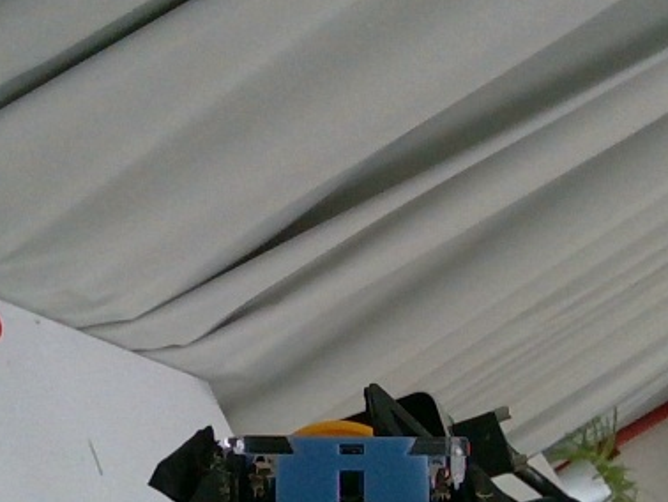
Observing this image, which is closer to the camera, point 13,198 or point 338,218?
point 13,198

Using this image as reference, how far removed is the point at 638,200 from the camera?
3.045ft

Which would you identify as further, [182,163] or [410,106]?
[410,106]

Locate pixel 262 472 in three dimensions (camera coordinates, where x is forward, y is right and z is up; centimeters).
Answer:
(9.0, -0.9, -2.9)

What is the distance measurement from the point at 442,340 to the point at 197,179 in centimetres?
51.9

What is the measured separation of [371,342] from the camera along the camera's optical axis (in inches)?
38.74

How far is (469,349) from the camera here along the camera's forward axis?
109.1 cm

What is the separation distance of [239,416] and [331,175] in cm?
46.8

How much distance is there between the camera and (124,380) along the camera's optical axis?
0.79 m

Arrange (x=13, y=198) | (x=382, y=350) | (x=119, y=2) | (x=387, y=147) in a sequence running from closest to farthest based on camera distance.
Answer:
1. (x=119, y=2)
2. (x=13, y=198)
3. (x=387, y=147)
4. (x=382, y=350)

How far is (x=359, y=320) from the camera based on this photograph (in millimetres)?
970

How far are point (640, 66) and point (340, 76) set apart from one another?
0.33 meters

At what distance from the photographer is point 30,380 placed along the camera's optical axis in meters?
0.61

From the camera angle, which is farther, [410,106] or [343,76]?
[410,106]

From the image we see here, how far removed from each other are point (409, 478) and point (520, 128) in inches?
27.41

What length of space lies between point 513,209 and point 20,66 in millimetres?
663

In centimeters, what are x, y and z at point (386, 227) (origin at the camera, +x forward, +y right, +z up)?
(82.1, 5.8, 2.6)

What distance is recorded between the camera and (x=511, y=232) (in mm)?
945

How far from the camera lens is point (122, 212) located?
2.018ft

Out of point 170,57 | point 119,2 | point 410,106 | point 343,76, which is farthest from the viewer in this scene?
point 410,106

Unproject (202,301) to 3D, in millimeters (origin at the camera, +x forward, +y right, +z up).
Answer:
(768, -146, -56)

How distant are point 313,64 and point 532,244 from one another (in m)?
0.48

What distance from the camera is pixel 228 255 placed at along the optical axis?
0.73 meters
